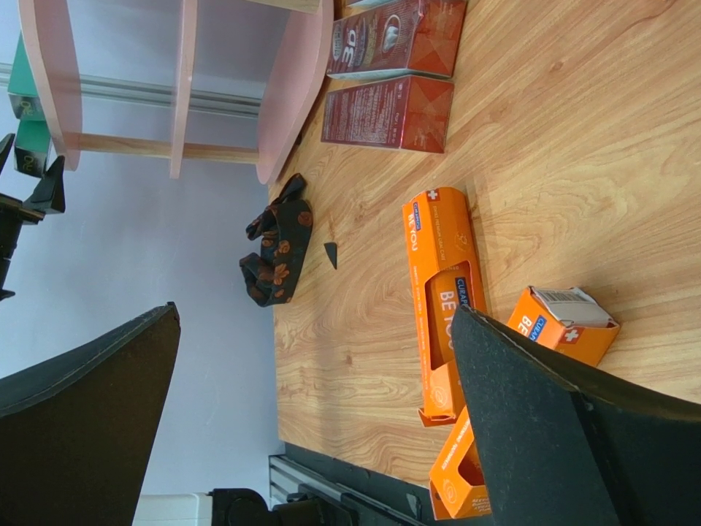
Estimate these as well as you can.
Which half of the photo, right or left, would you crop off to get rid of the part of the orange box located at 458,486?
Right.
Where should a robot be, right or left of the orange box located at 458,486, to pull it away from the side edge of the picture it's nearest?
Left.
